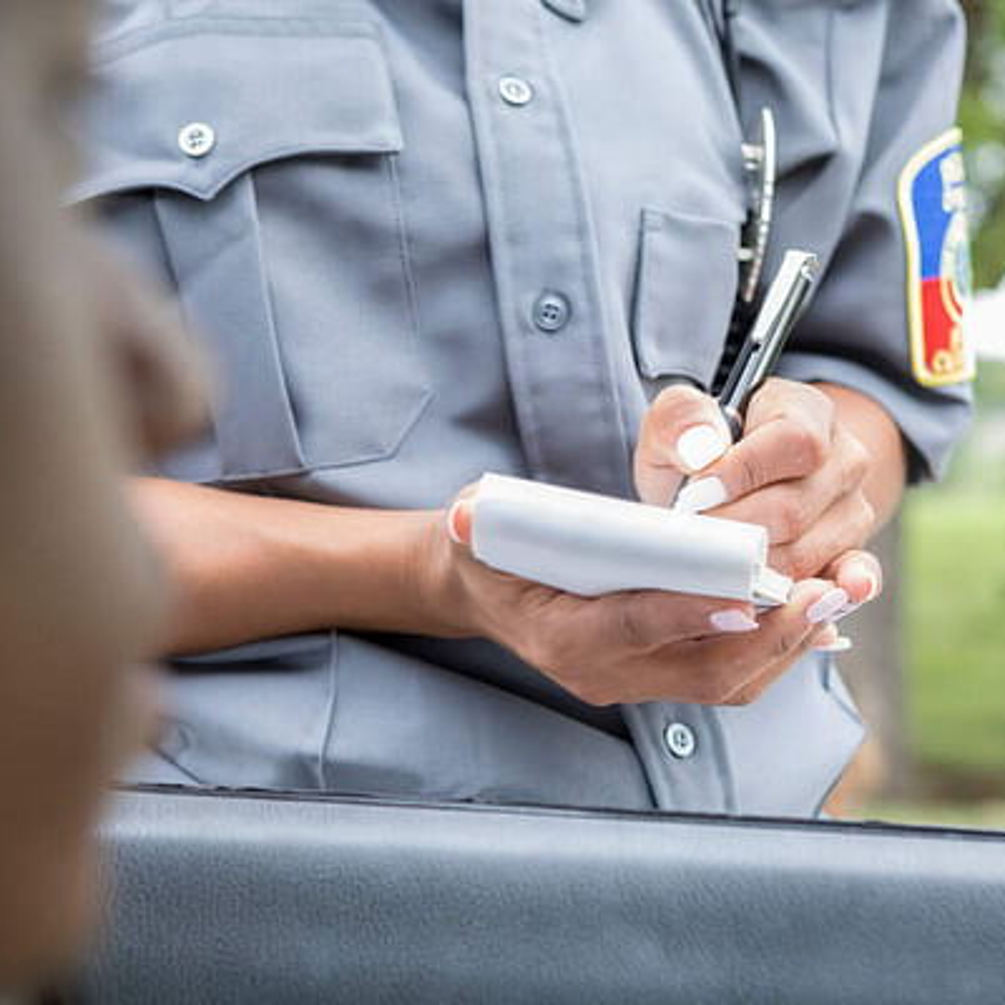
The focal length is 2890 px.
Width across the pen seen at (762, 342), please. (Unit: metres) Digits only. 0.013
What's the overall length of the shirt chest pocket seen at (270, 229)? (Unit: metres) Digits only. 0.153
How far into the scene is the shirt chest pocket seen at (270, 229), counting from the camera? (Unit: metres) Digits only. 0.960
